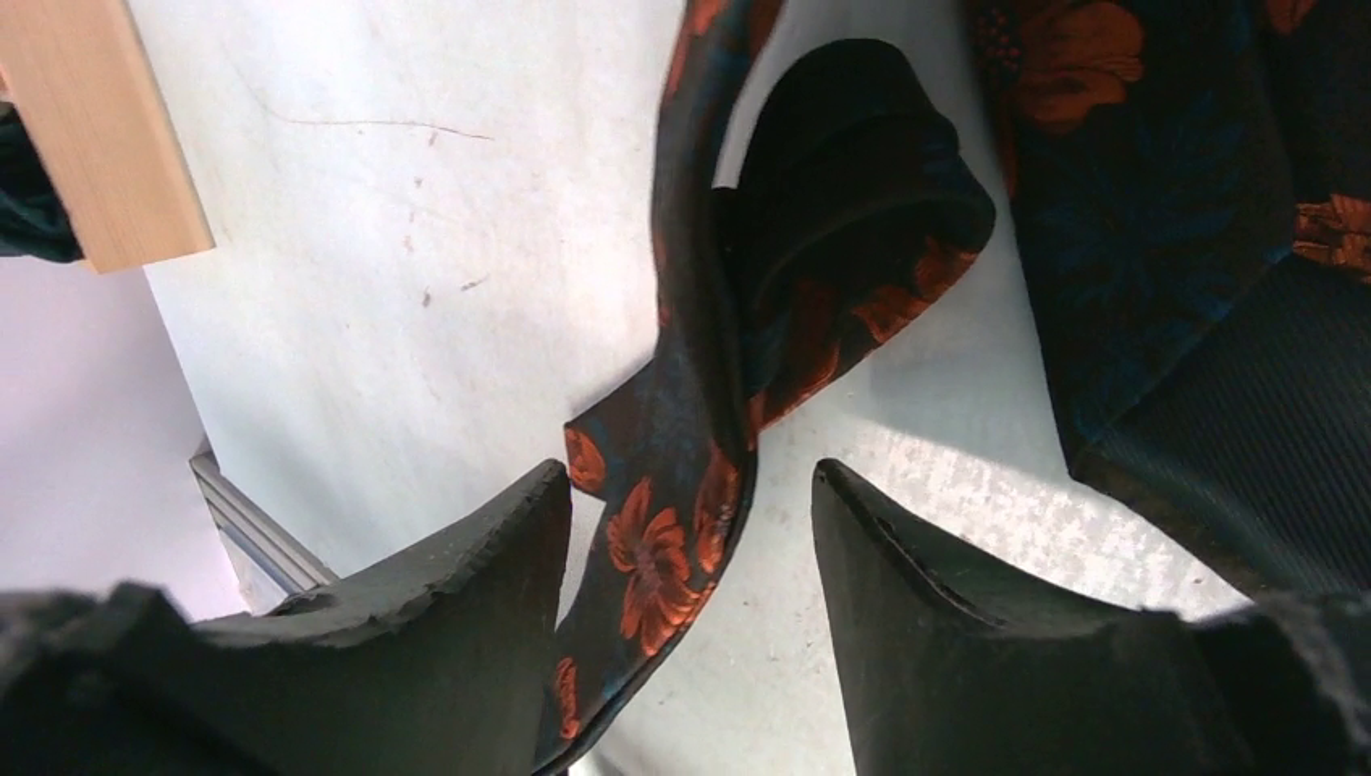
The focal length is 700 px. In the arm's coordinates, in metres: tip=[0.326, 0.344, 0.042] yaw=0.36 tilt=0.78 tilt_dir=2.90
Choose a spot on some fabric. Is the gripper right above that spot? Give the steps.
Fabric: at (1182, 105)
Going straight down, the gripper lands at: (779, 409)
Error right in the picture ≈ 0.067 m
Error up in the picture ≈ 0.074 m
Picture right, in the arm's axes = (cos(yaw), sin(yaw)) = (cos(0.36), sin(0.36)) = (0.936, 0.352)
Picture up, in the arm's axes = (-sin(yaw), cos(yaw)) = (-0.352, 0.936)
Move = error right × picture right + error up × picture up = 0.067 × (0.936, 0.352) + 0.074 × (-0.352, 0.936) = (0.037, 0.093) m
Target = tip + move = (0.326, 0.344) + (0.037, 0.093) = (0.363, 0.437) m
Distance to move = √(0.037² + 0.093²) = 0.100 m
Lined up (within 0.02 m)? 0.100 ≥ 0.02, so no
